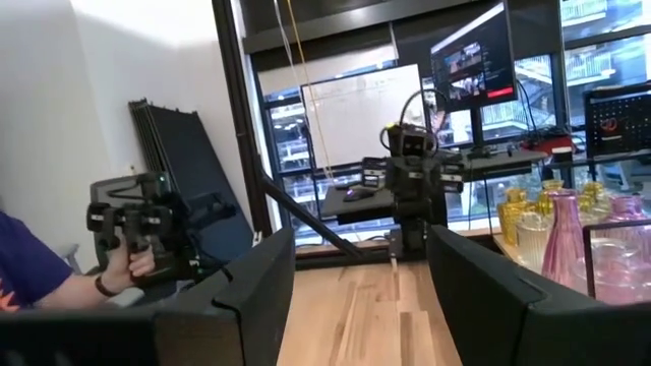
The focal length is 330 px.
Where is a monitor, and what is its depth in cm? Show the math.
Pixel: (473, 70)
Edges: (466, 24), (480, 106)
Span in the image = √((480 − 466)² + (106 − 24)²) = 83 px
True span ≈ 30.7 cm
Distance from the camera = focal length × true span ÷ span in the image = 330 × 30.7 ÷ 83 = 122.1 cm
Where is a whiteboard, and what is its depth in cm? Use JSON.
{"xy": [358, 102], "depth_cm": 328.6}
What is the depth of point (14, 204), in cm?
273.7
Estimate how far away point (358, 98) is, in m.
3.280
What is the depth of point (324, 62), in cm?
331.5
